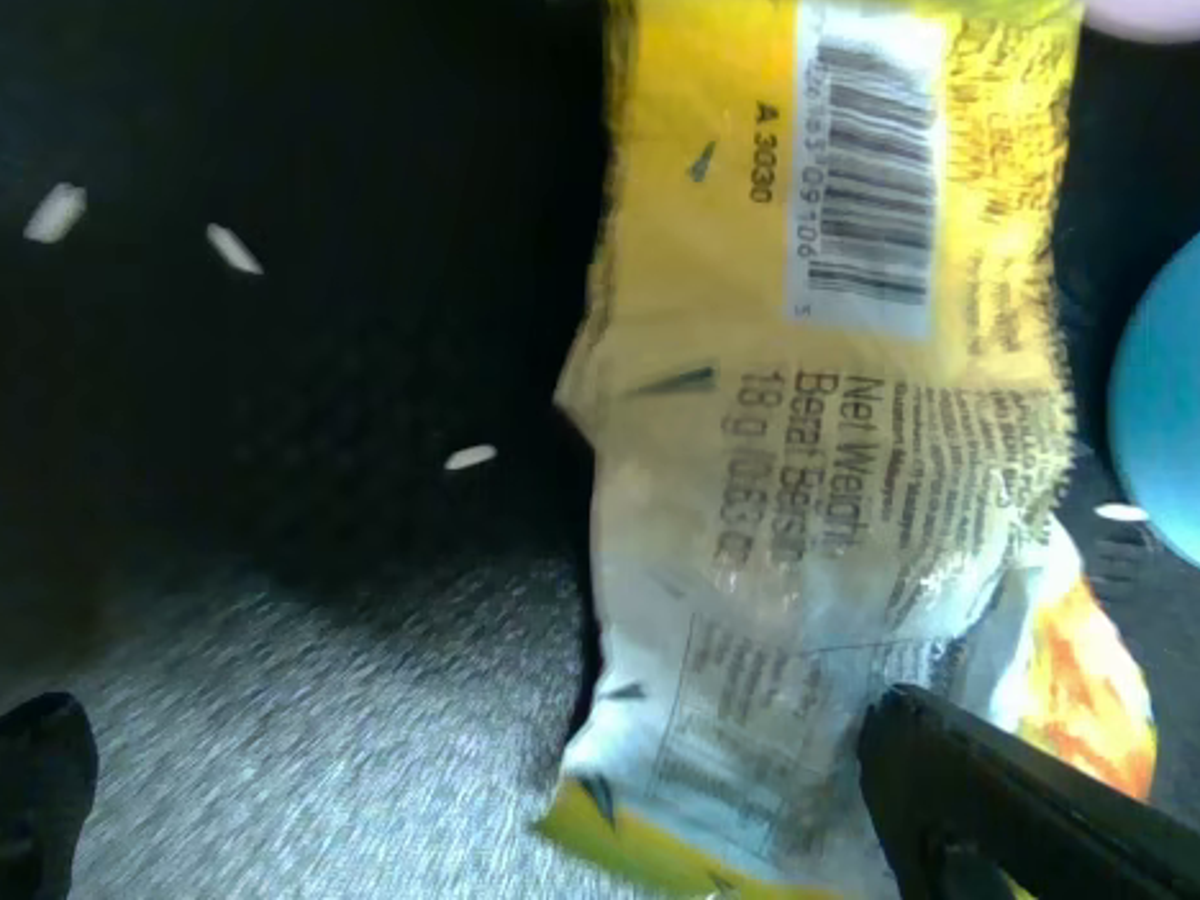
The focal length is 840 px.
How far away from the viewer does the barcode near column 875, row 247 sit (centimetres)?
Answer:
8.8 cm
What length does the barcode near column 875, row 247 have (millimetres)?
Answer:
27 mm
